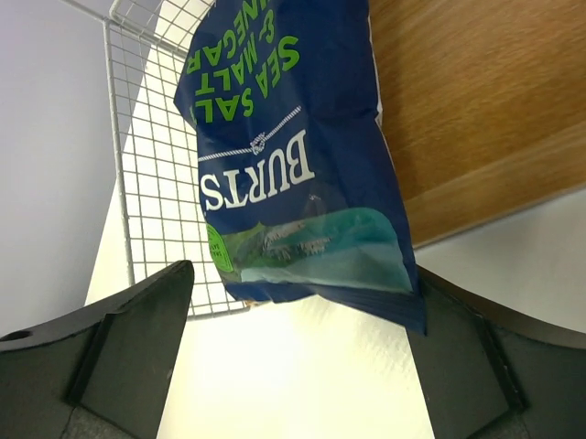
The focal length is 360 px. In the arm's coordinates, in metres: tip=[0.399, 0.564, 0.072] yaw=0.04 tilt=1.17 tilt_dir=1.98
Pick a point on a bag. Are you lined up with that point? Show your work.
Bag: at (277, 95)
Where the gripper would land if lowered vertically: (294, 270)
Error right in the picture ≈ 0.008 m, ignoring height (the point only appears left of the landing spot because of the viewpoint)
Error up in the picture ≈ 0.069 m
Picture right, in the arm's axes = (cos(yaw), sin(yaw)) = (cos(0.04), sin(0.04)) = (0.999, 0.040)
Picture up, in the arm's axes = (-sin(yaw), cos(yaw)) = (-0.040, 0.999)
Move = error right × picture right + error up × picture up = 0.008 × (0.999, 0.040) + 0.069 × (-0.040, 0.999) = (0.005, 0.069) m
Goal = tip + move = (0.399, 0.564) + (0.005, 0.069) = (0.404, 0.633) m
Distance to move = √(0.005² + 0.069²) = 0.069 m
Lined up (within 0.02 m)? 0.069 ≥ 0.02, so no
